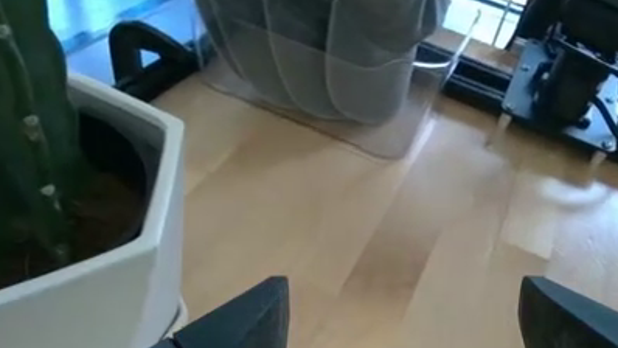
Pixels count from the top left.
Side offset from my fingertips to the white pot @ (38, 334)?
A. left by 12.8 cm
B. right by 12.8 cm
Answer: A
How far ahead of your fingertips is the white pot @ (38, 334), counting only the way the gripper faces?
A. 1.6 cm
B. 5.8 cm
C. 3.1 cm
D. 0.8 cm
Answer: B
